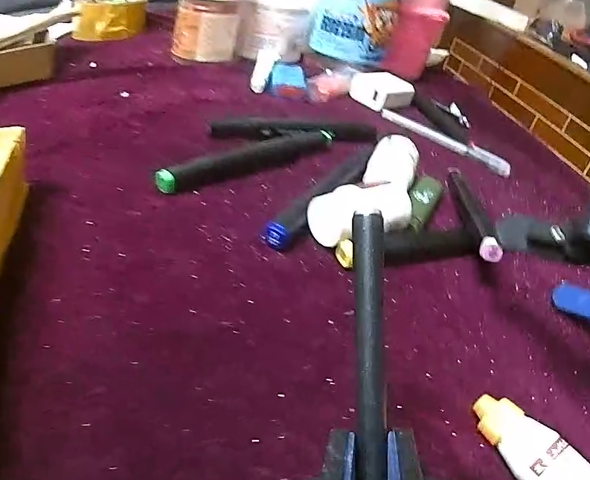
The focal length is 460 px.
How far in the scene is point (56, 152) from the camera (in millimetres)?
291

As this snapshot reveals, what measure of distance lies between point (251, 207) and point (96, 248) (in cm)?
9.6

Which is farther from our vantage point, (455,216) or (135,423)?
(455,216)

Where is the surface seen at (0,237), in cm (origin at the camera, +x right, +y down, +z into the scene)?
(-15.1, -0.9, 20.0)

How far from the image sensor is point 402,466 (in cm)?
8.8

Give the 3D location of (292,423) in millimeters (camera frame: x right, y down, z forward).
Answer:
(-2, 71, 169)

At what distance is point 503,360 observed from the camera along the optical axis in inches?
8.54

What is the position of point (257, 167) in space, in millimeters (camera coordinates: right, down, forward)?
(-27, -51, 318)

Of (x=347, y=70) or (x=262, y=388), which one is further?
(x=347, y=70)

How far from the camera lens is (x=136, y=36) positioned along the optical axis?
53.8cm

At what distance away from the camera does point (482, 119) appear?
496 mm

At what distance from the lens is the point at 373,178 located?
0.297m

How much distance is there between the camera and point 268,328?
0.206m

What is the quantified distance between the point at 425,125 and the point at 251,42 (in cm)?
21.7

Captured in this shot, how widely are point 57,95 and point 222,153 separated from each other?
202 mm

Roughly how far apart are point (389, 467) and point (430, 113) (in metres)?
0.448

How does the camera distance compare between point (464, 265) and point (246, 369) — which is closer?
point (246, 369)

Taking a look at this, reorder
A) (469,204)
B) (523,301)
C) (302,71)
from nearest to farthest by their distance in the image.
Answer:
1. (523,301)
2. (469,204)
3. (302,71)

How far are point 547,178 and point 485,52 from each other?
3.166 feet

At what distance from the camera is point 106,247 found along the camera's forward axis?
227 millimetres

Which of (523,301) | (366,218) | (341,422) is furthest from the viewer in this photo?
(523,301)

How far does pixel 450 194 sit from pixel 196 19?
314 mm

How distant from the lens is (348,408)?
0.178 metres
